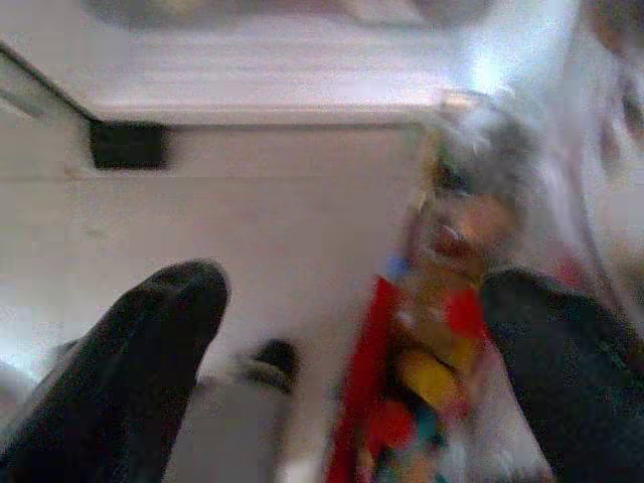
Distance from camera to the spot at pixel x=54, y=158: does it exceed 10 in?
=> yep
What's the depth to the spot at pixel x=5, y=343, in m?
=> 0.629 m
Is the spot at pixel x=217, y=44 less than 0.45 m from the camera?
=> nope
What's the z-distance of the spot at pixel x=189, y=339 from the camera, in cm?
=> 8.3 cm
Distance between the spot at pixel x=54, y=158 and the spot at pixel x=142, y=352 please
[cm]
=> 73.7 cm
